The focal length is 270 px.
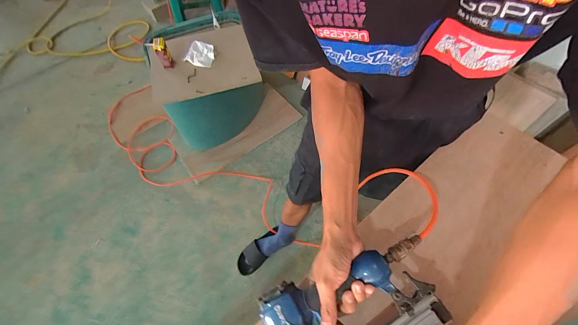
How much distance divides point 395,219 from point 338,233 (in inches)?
6.22

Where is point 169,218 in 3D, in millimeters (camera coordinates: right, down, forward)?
(-590, 280, 1313)

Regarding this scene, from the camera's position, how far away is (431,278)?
1.432ft

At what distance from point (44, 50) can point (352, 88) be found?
216.2 centimetres

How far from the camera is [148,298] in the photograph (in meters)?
1.150

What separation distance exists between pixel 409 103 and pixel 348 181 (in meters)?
0.142

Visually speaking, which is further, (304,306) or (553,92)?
(553,92)

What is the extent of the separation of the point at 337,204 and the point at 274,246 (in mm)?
870

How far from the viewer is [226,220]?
1322mm

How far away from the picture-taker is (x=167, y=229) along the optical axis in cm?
127.6

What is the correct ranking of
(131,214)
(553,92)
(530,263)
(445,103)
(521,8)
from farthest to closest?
(131,214) > (553,92) > (445,103) > (530,263) > (521,8)

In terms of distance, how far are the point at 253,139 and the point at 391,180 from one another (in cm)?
94.1

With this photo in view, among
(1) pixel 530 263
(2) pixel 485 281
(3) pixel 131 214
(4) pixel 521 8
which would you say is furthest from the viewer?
(3) pixel 131 214

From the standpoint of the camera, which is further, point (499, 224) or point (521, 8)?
point (499, 224)

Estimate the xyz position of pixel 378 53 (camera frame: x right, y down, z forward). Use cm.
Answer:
(9.7, -11.9, 29.0)

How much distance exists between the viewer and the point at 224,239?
4.161 feet

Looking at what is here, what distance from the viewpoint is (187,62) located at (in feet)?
4.007

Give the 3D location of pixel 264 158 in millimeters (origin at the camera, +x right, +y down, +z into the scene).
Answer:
(-138, -24, 1489)

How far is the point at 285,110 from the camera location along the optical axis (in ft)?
5.328

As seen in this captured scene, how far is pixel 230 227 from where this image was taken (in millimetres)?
1301

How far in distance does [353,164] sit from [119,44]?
188.5 centimetres

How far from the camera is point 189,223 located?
51.15 inches

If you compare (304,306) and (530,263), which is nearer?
(530,263)
